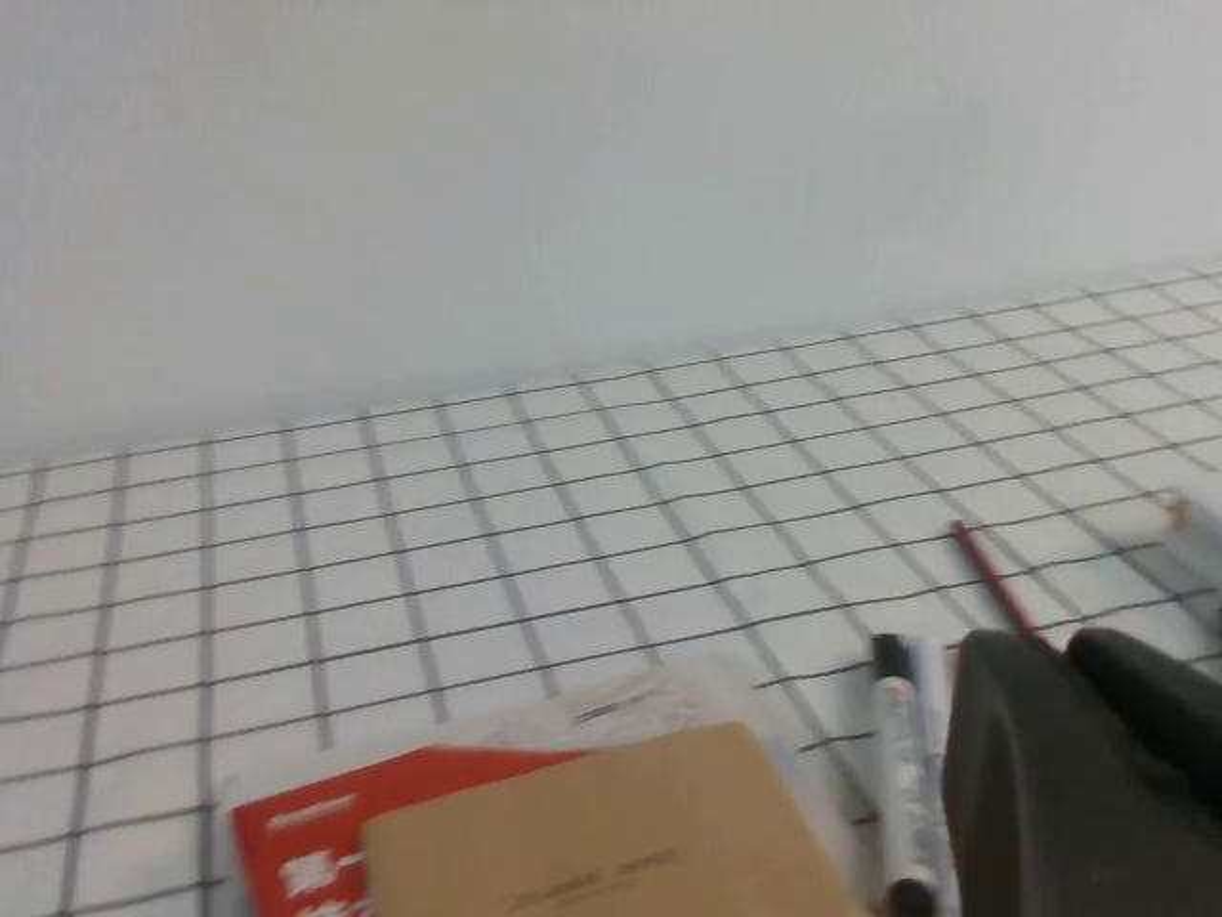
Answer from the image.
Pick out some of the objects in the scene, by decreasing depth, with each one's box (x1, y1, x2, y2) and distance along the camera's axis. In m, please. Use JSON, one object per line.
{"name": "dark red pencil", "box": [951, 520, 1043, 640], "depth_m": 0.515}
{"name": "brown cardboard piece", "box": [363, 724, 861, 917], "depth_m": 0.373}

